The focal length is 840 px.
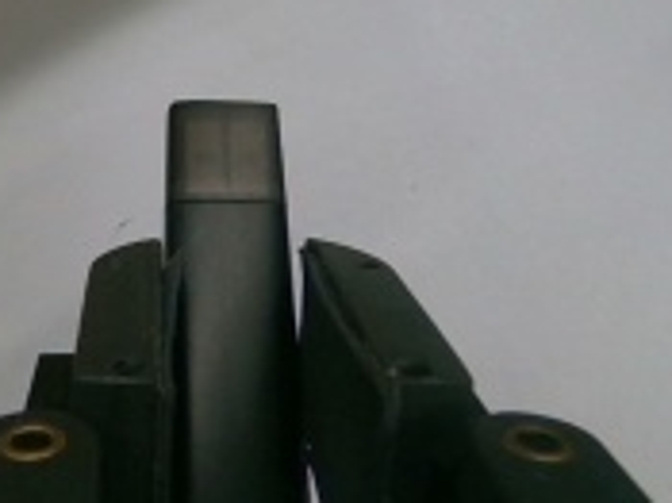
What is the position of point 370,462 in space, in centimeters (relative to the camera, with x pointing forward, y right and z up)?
(7.7, 0.3, -1.9)

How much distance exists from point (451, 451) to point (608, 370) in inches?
7.00

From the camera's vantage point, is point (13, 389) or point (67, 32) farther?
point (67, 32)

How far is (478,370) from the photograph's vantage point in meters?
0.232

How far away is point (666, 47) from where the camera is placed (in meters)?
0.315

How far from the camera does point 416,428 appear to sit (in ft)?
0.248

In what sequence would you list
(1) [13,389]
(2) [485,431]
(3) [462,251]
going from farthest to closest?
1. (3) [462,251]
2. (1) [13,389]
3. (2) [485,431]

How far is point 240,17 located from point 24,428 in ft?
0.738

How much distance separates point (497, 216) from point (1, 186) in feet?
0.470

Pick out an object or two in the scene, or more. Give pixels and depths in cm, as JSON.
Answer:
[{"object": "small dark bar", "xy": [224, 355], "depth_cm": 8.8}]

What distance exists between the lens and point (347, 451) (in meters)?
0.082

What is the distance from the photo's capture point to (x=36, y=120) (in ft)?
0.762

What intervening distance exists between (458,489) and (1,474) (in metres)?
0.039

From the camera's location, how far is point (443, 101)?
10.91 inches

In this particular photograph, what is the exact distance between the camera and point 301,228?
0.239 m

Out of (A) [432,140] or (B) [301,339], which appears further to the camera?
(A) [432,140]

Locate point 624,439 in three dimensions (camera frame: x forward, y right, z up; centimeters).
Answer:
(23.4, 7.2, -4.8)

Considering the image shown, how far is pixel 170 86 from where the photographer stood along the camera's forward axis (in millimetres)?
252
